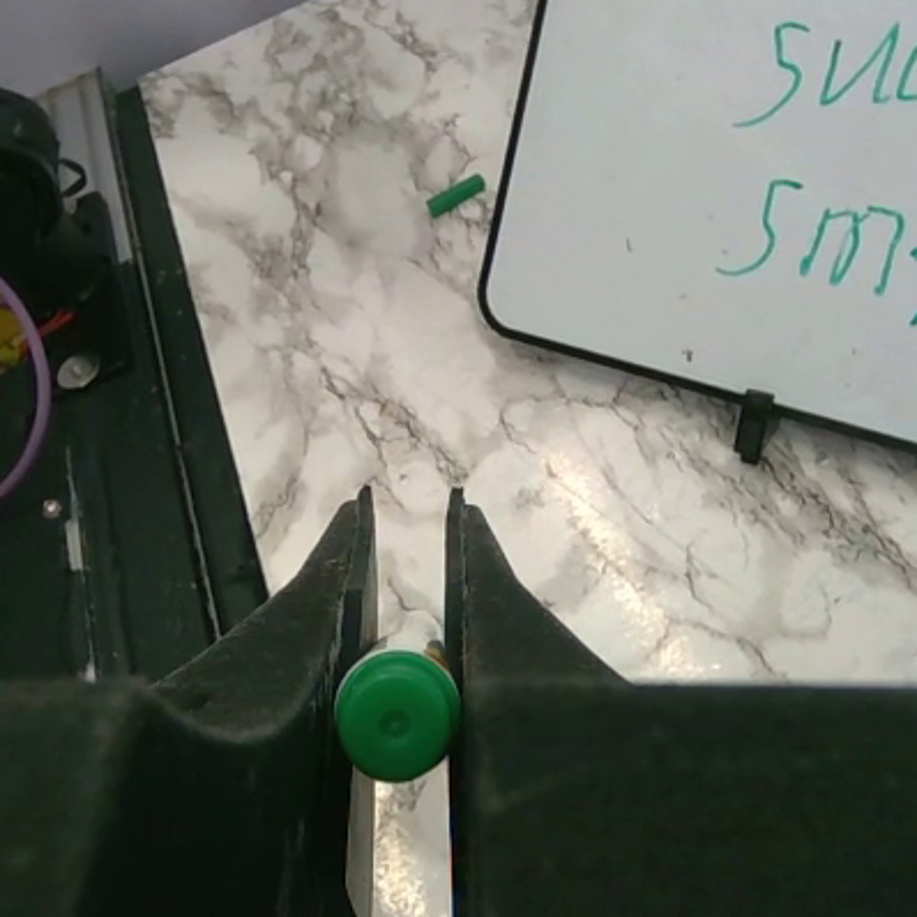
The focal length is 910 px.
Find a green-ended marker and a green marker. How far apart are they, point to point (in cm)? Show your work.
Green-ended marker: at (466, 190), depth ~ 59.4 cm
Green marker: at (395, 696), depth ~ 7.4 cm
Gap across the image ~ 16.7 cm
Depth gap = 59.4 - 7.4 = 52.0 cm
Straight-line distance = sqrt(gap across the image**2 + depth gap**2) = sqrt(16.7**2 + 52.0**2) = 54.6 cm
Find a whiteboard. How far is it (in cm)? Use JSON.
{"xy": [846, 162], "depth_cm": 39.4}
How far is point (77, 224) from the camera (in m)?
0.62
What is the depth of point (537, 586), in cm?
43.0
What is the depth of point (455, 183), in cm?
61.0
